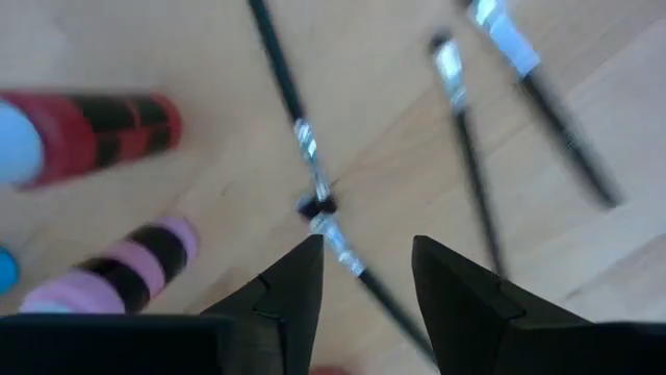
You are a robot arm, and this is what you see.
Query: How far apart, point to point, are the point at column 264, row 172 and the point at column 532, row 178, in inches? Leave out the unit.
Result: 5.6
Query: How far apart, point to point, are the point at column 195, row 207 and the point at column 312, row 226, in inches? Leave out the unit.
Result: 2.7
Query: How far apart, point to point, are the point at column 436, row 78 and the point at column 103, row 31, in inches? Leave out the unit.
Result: 6.7
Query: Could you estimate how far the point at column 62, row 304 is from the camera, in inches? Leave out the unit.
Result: 4.8
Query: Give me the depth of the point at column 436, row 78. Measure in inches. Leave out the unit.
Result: 6.5
